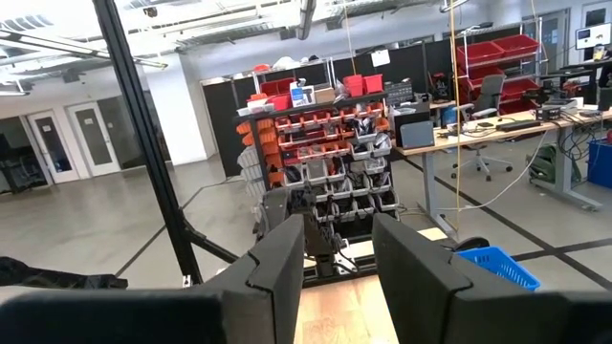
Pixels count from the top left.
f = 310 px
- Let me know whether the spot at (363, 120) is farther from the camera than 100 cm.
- Yes
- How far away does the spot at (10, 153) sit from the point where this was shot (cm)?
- It's about 521.9 cm away.
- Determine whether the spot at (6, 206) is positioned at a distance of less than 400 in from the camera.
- Yes
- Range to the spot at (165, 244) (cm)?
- Estimated at 326.4 cm.
